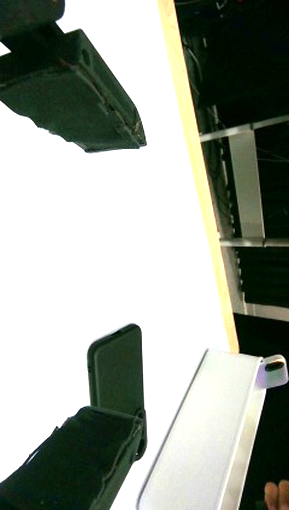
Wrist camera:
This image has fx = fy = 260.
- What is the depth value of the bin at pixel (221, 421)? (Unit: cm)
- 36.8 cm
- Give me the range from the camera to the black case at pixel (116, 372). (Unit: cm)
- 27.3 cm
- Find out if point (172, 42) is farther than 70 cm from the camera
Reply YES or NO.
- NO
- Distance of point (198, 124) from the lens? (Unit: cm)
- 175.9 cm
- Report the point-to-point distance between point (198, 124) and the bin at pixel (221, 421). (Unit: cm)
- 180.3 cm
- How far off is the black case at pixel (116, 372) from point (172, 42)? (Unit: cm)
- 45.4 cm
